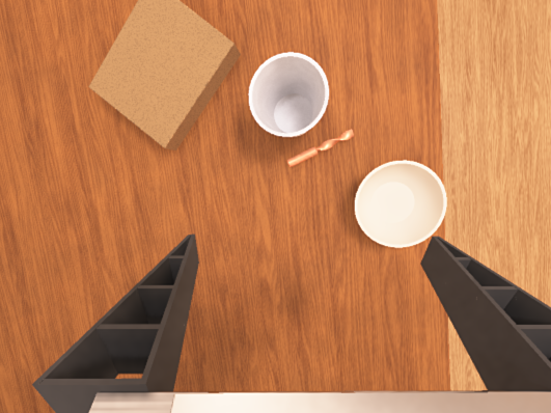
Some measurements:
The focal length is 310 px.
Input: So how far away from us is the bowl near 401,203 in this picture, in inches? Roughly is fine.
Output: About 14 inches from the camera.
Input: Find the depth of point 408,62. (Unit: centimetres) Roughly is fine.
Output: Depth: 35 centimetres.
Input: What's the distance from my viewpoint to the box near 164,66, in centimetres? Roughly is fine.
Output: 35 centimetres from the camera.
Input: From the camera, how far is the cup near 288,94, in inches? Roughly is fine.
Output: That's 14 inches.
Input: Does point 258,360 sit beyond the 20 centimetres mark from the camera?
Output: yes
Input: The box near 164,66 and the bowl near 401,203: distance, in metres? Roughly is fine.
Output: About 0.31 metres apart.
